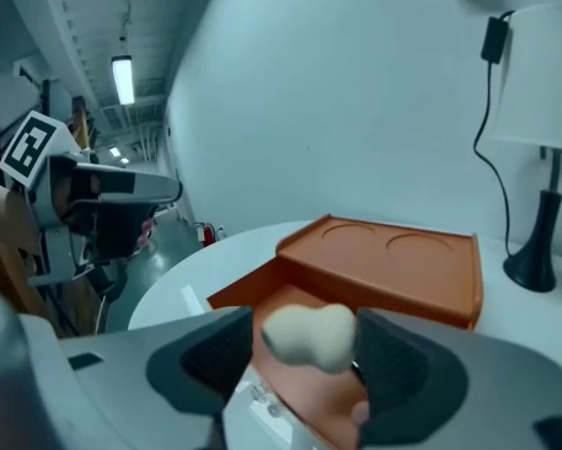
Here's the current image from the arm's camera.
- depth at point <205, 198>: 186.9 cm.
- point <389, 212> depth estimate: 43.1 cm.
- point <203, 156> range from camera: 152.0 cm.
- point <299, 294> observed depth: 26.0 cm.
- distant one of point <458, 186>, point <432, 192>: Point <432, 192>.
